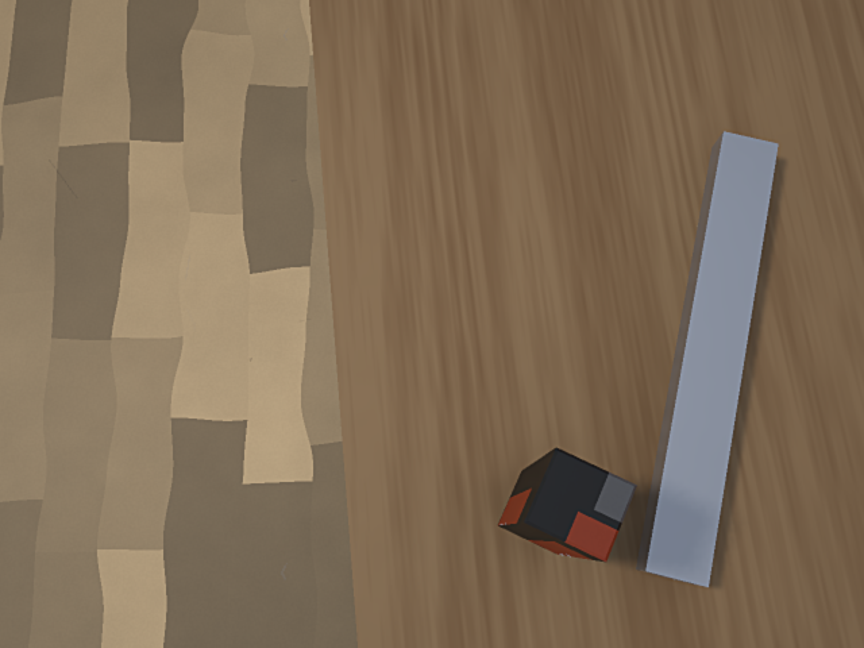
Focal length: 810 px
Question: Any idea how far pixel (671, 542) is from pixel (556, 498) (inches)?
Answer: 3.5 inches

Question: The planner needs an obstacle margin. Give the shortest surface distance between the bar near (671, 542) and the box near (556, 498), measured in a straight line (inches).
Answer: 1.0 inches

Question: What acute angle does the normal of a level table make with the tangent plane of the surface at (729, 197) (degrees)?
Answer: 90°

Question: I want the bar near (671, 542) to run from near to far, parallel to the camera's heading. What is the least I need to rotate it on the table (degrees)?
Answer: 13°

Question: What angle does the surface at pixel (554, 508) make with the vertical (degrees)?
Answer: 90°

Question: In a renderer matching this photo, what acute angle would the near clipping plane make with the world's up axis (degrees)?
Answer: 75°

